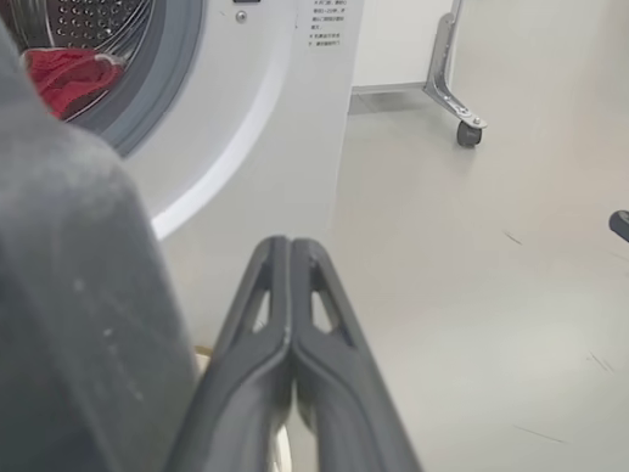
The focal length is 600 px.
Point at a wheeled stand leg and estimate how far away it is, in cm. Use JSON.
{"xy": [434, 89], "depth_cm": 127.8}
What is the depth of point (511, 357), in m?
0.734
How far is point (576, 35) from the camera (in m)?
1.858
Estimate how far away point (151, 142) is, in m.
0.451
